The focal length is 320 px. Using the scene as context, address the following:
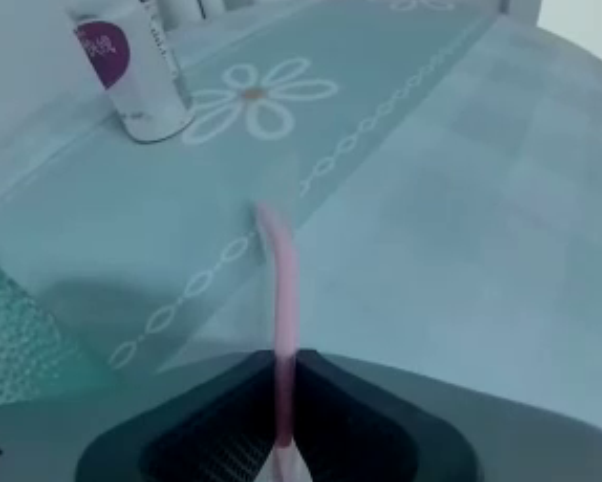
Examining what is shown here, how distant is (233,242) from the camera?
0.18 m

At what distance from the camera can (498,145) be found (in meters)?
0.19

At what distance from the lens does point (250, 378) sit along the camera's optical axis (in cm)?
9.4

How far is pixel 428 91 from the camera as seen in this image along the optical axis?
0.24 meters

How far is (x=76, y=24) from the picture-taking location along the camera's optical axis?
0.16 metres

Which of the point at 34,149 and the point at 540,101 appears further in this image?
the point at 34,149

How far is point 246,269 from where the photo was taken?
0.548ft

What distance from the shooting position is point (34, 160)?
0.28m

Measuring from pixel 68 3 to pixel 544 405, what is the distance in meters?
0.35

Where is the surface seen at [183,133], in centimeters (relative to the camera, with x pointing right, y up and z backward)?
(-10.2, 9.3, -25.4)

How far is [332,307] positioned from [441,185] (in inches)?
3.92

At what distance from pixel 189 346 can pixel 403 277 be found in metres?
0.11

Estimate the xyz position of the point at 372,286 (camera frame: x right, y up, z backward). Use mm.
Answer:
(34, -22, -152)

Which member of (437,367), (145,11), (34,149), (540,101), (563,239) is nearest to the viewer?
(437,367)

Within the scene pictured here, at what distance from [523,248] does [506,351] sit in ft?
0.19

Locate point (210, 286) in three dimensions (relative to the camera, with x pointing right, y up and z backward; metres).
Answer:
(-0.047, -0.024, -0.164)

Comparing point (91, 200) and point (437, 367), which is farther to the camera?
point (91, 200)

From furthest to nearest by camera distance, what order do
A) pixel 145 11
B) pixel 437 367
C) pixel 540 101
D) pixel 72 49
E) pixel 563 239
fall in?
pixel 72 49, pixel 540 101, pixel 145 11, pixel 563 239, pixel 437 367

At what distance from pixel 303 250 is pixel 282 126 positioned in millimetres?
117

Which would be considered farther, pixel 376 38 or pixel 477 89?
pixel 376 38

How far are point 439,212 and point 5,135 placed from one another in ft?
2.34

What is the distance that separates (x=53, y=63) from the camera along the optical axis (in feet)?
1.66

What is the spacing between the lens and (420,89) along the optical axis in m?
0.24
